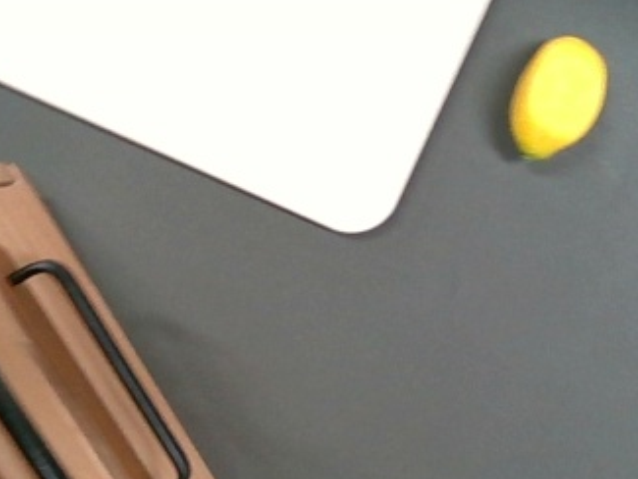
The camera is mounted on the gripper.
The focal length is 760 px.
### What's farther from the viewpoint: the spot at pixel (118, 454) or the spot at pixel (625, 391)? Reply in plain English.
The spot at pixel (625, 391) is the farther one.

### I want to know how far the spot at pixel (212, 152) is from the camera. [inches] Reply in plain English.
The spot at pixel (212, 152) sits about 22.2 inches away.

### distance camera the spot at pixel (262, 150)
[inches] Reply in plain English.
Approximately 22.2 inches.

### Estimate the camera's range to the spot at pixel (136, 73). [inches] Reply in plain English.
Estimated at 22.0 inches.

